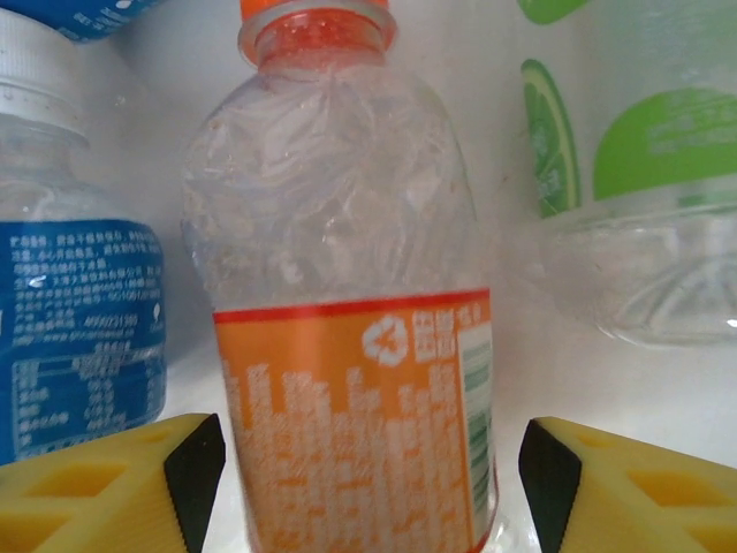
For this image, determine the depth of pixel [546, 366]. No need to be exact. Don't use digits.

twelve centimetres

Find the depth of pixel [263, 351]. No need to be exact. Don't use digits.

seven centimetres

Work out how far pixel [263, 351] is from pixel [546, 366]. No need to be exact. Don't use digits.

eight centimetres

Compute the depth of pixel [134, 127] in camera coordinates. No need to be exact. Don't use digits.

thirteen centimetres

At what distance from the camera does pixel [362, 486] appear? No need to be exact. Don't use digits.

six centimetres

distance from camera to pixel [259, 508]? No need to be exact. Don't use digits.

eight centimetres

